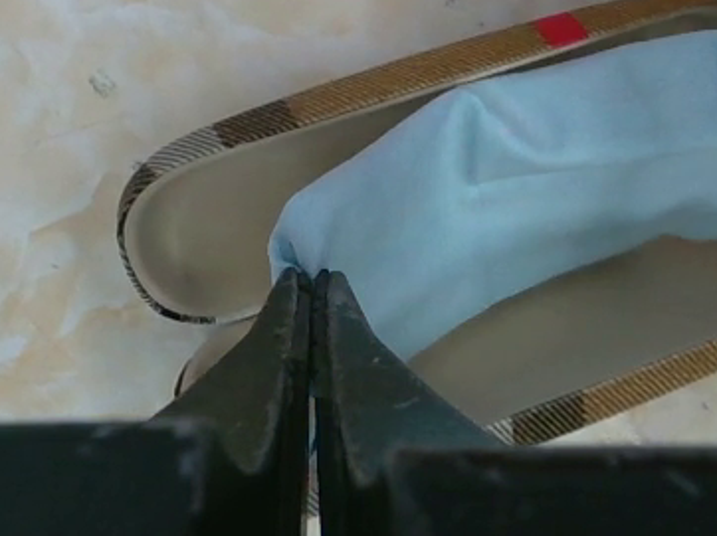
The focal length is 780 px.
**Which sits further from the lens, point (597, 349) or point (674, 499)?**
point (597, 349)

**Compared to point (521, 465), how much farther from the lens is point (620, 283)? [millimetres] A rough figure will do.**
152

**How long would a straight line from point (383, 297) to point (597, 349) be? [millimetres] A rough figure will do.**
49

**Answer this for the image: point (20, 321) closer to the camera than point (383, 297)?**
Nope.

